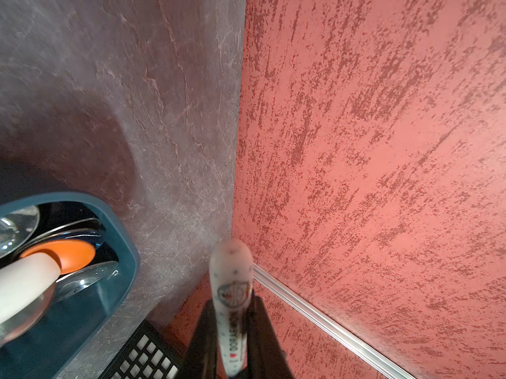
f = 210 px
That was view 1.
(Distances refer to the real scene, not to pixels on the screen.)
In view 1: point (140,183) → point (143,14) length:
16 cm.
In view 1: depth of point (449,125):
26 cm.
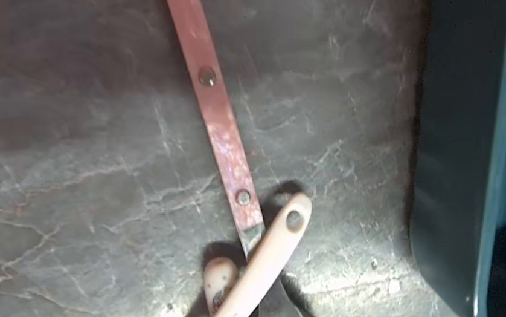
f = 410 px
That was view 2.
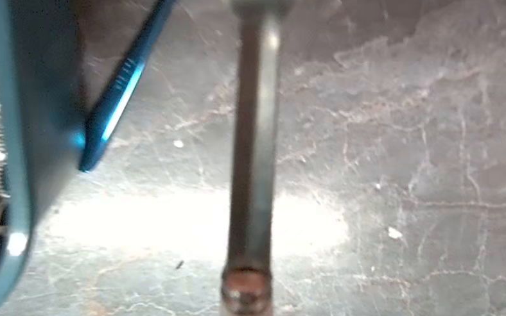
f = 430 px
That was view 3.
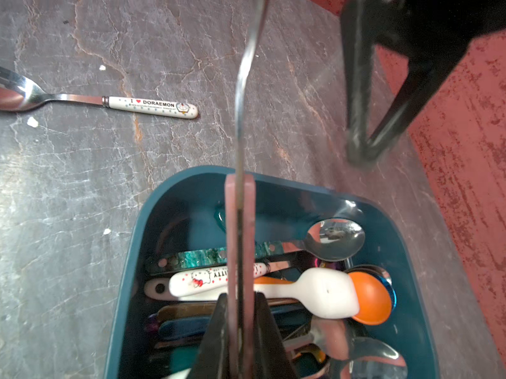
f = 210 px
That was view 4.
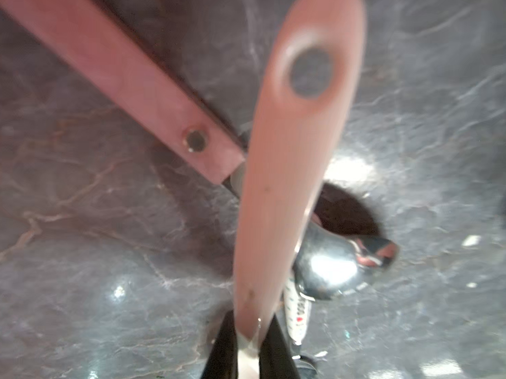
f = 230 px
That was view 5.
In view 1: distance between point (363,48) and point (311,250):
41 cm.
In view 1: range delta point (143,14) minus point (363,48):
-9 cm.
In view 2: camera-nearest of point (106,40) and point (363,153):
Point (106,40).
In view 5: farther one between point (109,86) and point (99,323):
Point (99,323).
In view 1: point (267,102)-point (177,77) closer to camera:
Point (177,77).
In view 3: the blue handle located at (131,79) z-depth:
17 cm.
